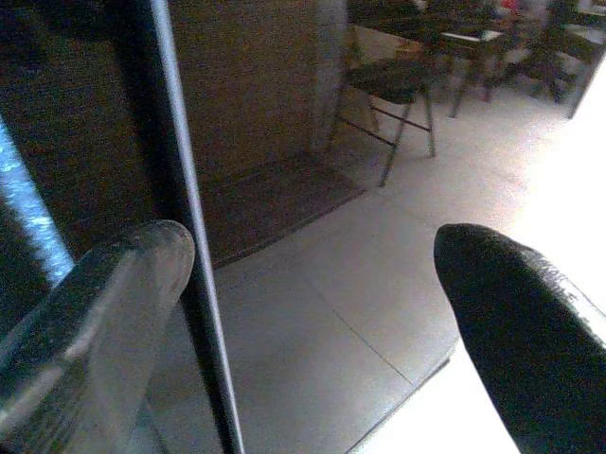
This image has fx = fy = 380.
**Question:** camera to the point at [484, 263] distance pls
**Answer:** 8.0 cm

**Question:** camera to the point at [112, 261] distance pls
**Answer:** 6.9 cm

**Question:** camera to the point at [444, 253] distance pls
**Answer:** 9.7 cm

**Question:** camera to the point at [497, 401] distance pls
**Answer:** 7.5 cm

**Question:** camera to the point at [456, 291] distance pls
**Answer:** 9.0 cm

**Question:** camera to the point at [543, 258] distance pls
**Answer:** 7.1 cm

